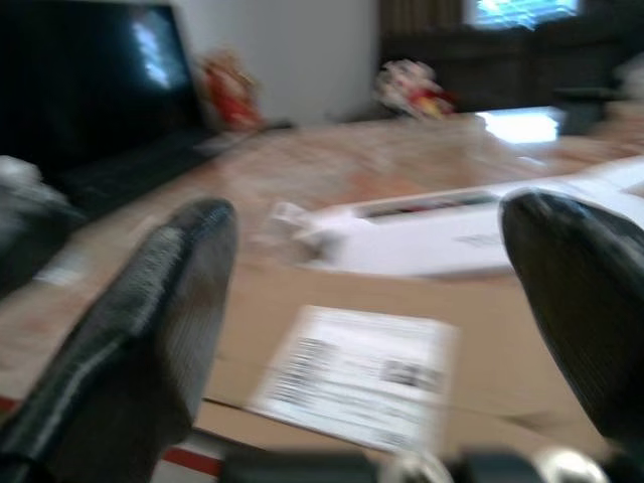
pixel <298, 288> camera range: 12 inches
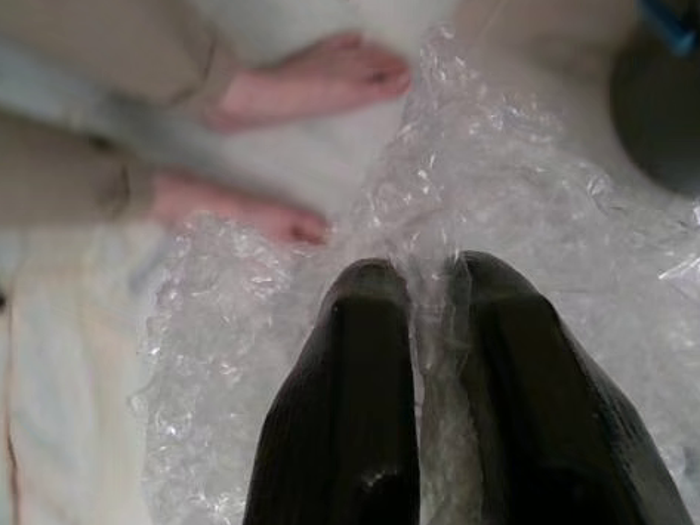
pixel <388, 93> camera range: 27 inches
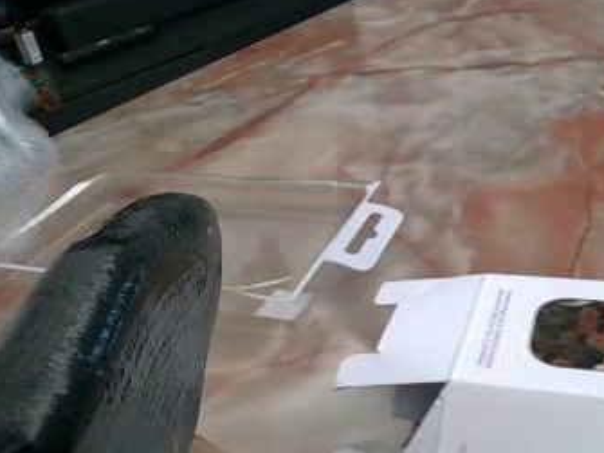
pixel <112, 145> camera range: 22 inches
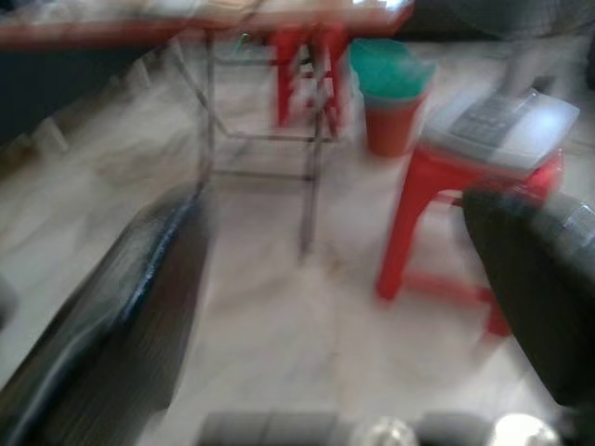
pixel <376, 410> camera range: 32 inches
